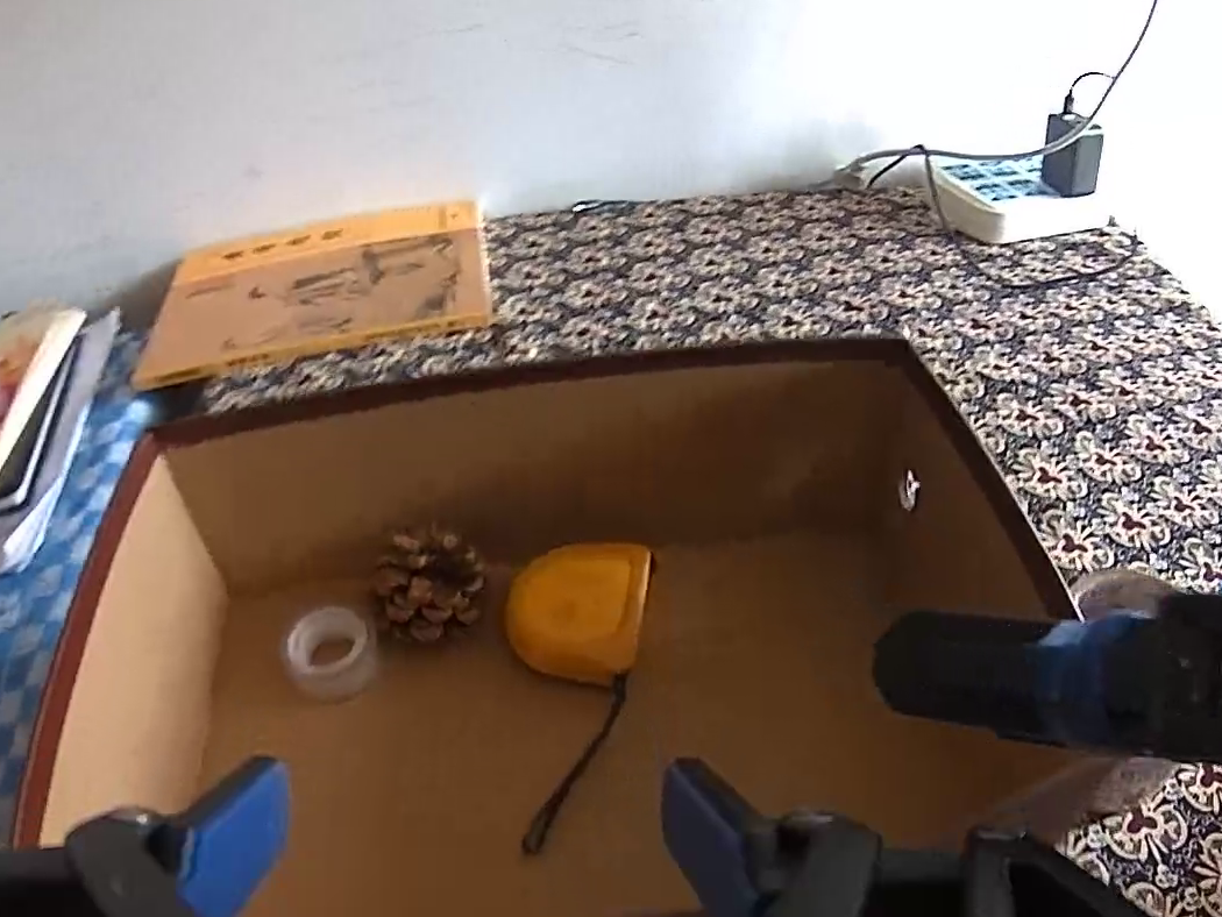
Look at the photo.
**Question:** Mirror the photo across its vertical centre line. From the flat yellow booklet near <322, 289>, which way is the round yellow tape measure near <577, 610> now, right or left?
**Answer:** left

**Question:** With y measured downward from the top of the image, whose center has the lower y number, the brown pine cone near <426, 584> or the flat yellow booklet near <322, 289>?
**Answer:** the flat yellow booklet

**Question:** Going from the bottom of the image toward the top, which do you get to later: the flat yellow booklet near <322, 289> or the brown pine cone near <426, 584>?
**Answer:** the flat yellow booklet

